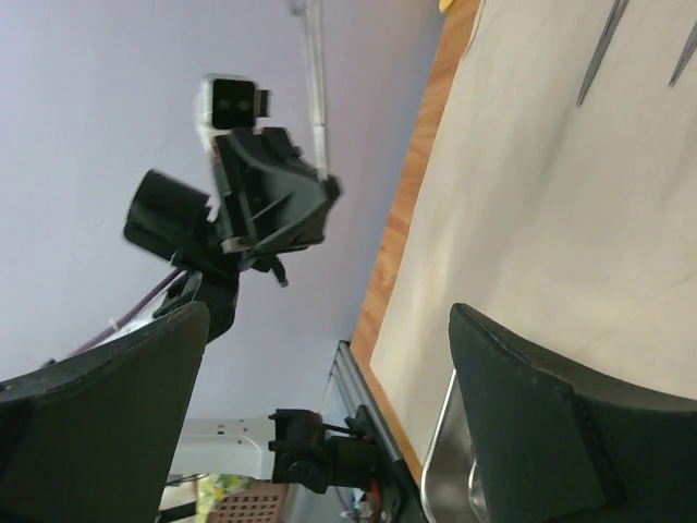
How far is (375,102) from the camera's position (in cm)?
77.0

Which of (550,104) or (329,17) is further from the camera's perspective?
(329,17)

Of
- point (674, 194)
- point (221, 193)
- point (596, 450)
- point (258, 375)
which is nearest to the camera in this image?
point (596, 450)

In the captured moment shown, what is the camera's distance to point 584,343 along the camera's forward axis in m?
0.298

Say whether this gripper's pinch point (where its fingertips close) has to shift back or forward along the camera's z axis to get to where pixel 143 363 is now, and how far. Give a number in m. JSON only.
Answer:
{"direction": "back", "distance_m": 0.046}

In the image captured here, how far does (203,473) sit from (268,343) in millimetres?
345

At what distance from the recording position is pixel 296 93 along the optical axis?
74.0 cm

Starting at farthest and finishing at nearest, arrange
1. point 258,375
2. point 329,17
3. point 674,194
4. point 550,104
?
point 258,375
point 329,17
point 550,104
point 674,194

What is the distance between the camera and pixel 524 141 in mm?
417

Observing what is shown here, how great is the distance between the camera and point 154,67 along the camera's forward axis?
0.681 metres

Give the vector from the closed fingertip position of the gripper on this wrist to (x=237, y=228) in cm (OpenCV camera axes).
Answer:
(-7.6, -4.3, 17.5)

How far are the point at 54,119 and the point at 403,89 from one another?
23.03 inches

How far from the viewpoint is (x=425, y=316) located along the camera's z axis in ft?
1.745

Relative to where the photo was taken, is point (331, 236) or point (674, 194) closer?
point (674, 194)

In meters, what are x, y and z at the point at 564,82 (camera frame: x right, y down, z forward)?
(0.199, -0.160, 0.380)

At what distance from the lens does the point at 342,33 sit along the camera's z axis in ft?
2.404

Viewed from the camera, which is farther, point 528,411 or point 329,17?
point 329,17

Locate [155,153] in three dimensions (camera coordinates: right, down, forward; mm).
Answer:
(-322, -179, 713)

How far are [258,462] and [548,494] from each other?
0.498 metres

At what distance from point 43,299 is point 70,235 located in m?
0.125

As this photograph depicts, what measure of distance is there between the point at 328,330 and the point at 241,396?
219mm

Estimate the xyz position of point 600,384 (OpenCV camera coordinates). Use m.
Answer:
(0.048, 0.024, 0.079)

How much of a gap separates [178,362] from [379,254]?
0.657m

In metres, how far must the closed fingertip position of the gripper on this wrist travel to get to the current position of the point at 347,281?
0.692

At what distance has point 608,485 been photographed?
0.063 metres

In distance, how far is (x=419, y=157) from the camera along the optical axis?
69.0 cm

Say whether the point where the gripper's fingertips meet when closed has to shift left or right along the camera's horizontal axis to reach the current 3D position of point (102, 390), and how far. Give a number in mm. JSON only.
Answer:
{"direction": "left", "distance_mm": 43}
